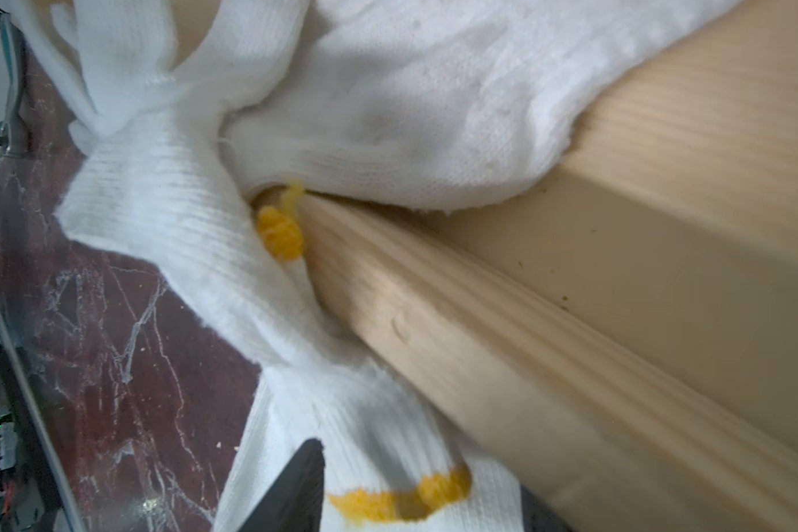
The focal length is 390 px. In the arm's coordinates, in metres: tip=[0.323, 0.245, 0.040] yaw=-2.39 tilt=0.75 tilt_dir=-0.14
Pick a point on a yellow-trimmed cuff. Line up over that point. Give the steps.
Yellow-trimmed cuff: at (401, 501)
Where the gripper would land: (421, 459)
Offset right in the picture ≈ -0.005 m
Offset up in the picture ≈ -0.009 m
Picture right, in the arm's axes = (cos(yaw), sin(yaw)) = (cos(-2.39), sin(-2.39)) = (-0.731, -0.683)
Picture up, in the arm's axes = (-sin(yaw), cos(yaw)) = (0.683, -0.731)
Move = offset right × picture right + offset up × picture up = -0.005 × (-0.731, -0.683) + (-0.009) × (0.683, -0.731) = (-0.002, 0.010) m
Goal = tip + move = (0.323, 0.245) + (-0.002, 0.010) = (0.321, 0.255) m
Length of the move = √((-0.002)² + 0.010²) = 0.010 m
Lined up already (within 0.02 m)? 0.010 < 0.02, so yes
